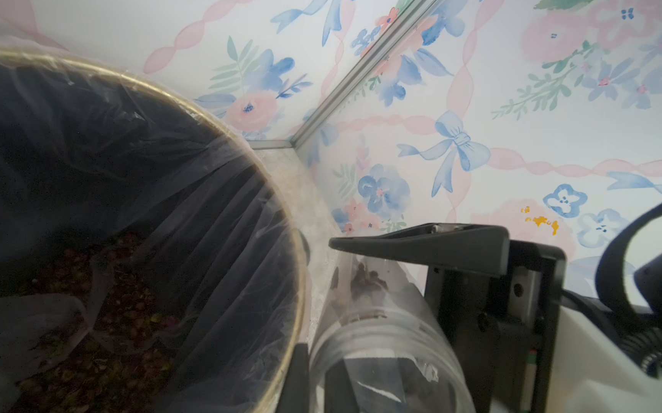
Of the two, the spot at (x=544, y=293) and the spot at (x=60, y=152), which one is farther back?
Answer:
My answer is the spot at (x=60, y=152).
The spot at (x=383, y=22) or the spot at (x=159, y=331), which one's closer?
Answer:
Should be the spot at (x=159, y=331).
Could you work out the distance between the spot at (x=159, y=331) and the spot at (x=60, y=152)? A rough figure will do.
Answer:
About 20 cm.
